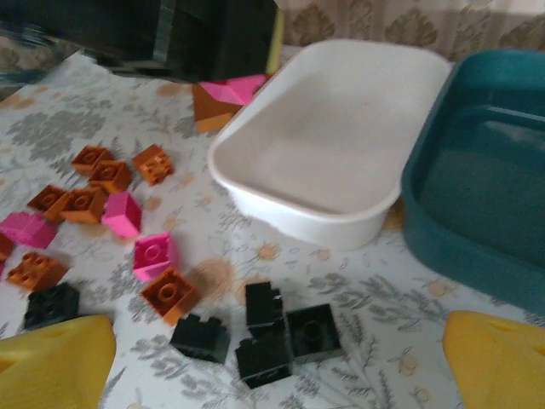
In which direction, right or left, would the orange lego @ (x=171, y=294) travel across the frame if it were brought toward the middle?
=> Right
Would the dark teal tray @ (x=473, y=178) survive a crop that discards the right half of the image?
=> No
If the robot's rightward approach in the camera view was meant to end in line with the orange lego @ (x=171, y=294), which error did it make, stopped short or overshot?
=> Overshot
